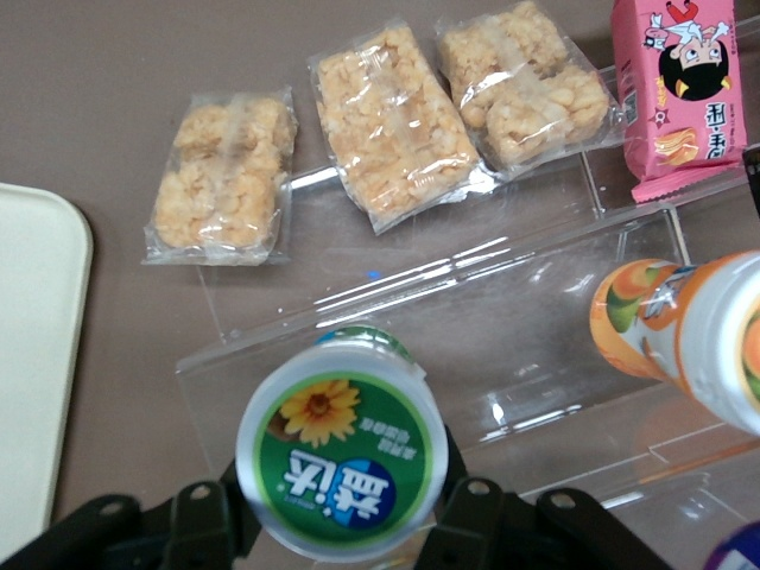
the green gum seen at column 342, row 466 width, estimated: 2.1 inches
